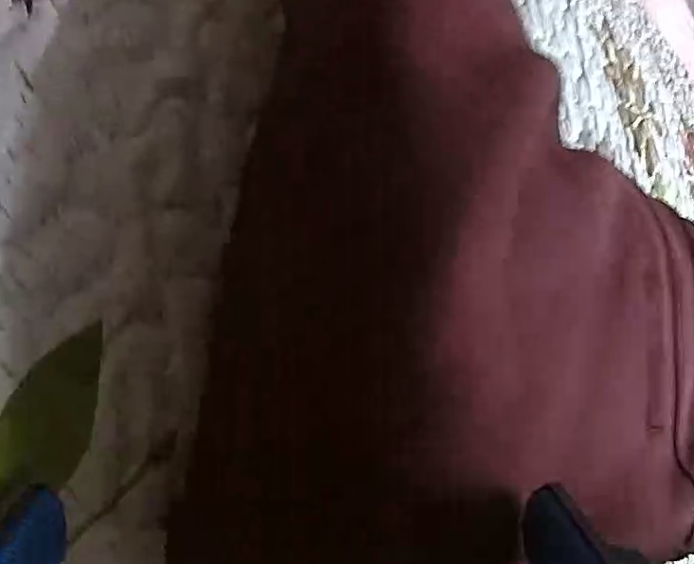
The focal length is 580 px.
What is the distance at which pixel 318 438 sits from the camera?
0.336 ft

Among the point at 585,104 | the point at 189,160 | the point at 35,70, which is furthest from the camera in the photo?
the point at 585,104

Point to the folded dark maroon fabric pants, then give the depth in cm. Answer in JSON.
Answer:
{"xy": [385, 242], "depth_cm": 10.8}

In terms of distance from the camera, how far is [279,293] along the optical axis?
113mm

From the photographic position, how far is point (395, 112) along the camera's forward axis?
11.4cm

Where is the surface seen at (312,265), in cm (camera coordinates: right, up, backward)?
(-0.6, 0.3, -11.1)

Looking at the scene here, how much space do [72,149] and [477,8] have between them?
11.0 cm

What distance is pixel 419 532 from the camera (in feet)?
0.32

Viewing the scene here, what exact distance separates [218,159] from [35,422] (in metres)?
0.08

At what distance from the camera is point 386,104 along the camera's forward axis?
0.377 feet

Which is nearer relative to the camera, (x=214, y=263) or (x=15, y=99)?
(x=15, y=99)

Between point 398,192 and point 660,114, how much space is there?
20.55 inches

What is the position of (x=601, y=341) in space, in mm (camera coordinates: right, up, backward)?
(82, -17, -174)

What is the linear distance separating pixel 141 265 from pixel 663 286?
8.71 inches

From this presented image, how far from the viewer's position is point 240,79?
6.49 inches

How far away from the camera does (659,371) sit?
219mm

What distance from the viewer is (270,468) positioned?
10.4cm

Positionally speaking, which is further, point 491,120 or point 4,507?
point 491,120
